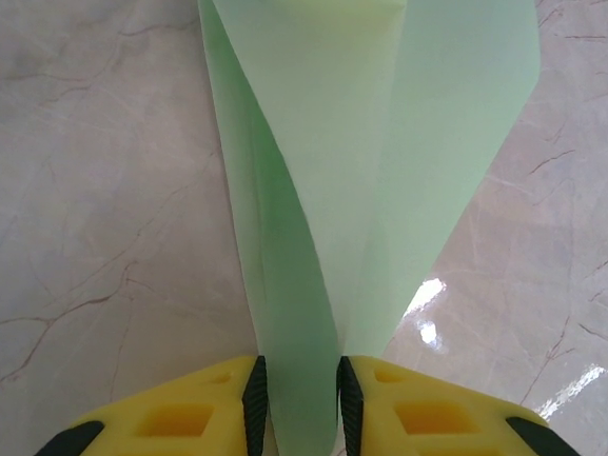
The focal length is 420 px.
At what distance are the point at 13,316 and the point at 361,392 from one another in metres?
0.07

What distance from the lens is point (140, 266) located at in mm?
87

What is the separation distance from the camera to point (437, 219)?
0.11 metres

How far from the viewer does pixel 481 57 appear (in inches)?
4.43

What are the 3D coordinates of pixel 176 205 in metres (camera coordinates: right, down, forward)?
(-0.027, -0.005, 0.089)

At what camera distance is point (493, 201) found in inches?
4.54

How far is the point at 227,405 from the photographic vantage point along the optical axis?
0.223 feet

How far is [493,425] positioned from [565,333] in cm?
8.1

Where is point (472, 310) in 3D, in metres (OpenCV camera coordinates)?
(0.046, 0.023, 0.114)

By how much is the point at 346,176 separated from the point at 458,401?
5.5 centimetres

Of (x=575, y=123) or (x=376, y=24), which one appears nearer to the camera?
(x=376, y=24)

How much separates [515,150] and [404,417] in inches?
3.32

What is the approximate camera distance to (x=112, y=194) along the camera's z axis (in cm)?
8.5

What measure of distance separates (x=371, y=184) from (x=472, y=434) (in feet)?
0.20

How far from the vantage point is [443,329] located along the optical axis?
0.11 meters

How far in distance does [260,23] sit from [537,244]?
9.8 cm

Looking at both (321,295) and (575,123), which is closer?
(321,295)

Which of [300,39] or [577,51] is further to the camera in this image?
[577,51]

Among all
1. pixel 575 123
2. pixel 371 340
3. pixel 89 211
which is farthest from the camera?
pixel 575 123

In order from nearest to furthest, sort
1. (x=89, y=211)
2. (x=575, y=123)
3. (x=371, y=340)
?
1. (x=89, y=211)
2. (x=371, y=340)
3. (x=575, y=123)

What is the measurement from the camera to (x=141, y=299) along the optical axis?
8.7 centimetres

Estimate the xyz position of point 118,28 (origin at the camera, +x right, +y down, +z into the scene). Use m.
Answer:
(-0.039, -0.041, 0.084)

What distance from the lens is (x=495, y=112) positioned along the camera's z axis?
0.376 ft
